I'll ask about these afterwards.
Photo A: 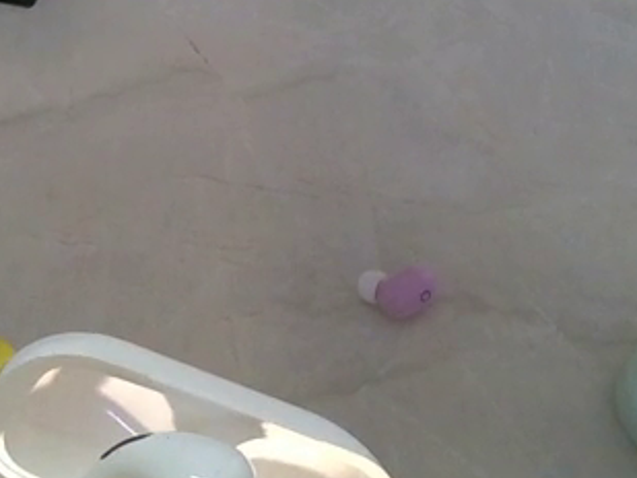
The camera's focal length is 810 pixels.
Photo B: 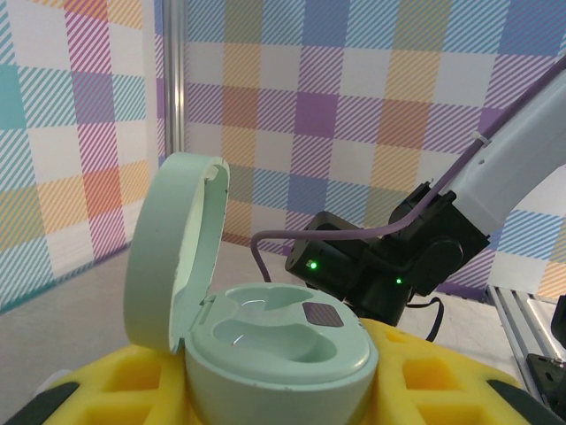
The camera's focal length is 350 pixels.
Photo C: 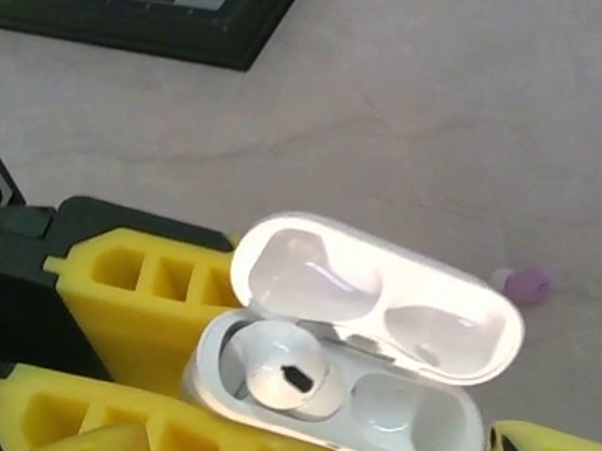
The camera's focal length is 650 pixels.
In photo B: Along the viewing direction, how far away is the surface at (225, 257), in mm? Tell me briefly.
Looks like 727 mm.

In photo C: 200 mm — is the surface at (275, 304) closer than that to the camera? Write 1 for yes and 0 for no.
1

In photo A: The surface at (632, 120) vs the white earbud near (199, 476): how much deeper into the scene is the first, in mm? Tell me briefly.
I'd say 254 mm.

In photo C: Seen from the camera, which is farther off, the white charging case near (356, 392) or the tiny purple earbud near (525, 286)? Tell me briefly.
The more distant is the tiny purple earbud.

